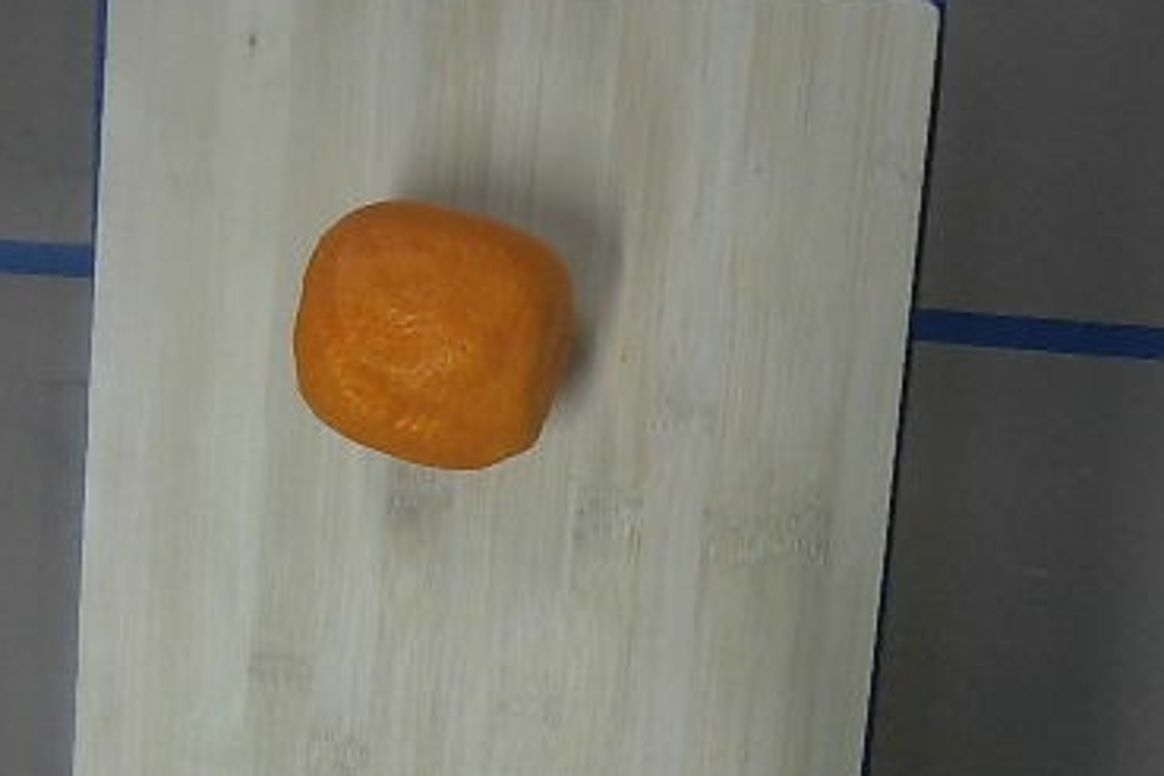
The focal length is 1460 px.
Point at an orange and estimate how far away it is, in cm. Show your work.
Pixel: (436, 320)
Edges: (301, 302), (567, 368)
Span in the image = sqrt((567 - 301)^2 + (368 - 302)^2) = 274 px
Real span ≈ 7.1 cm
Depth = focal length * real span / span in the image = 1460 * 7.1 / 274 = 37.8 cm
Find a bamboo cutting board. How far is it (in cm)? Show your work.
Pixel: (575, 667)
Edges: (88, 464), (883, 539)
Span in the image = sqrt((883 - 88)^2 + (539 - 464)^2) = 799 px
Real span ≈ 24.3 cm
Depth = focal length * real span / span in the image = 1460 * 24.3 / 799 = 44.4 cm
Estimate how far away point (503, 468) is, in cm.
44.3
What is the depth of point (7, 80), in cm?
43.9
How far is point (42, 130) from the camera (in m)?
0.441
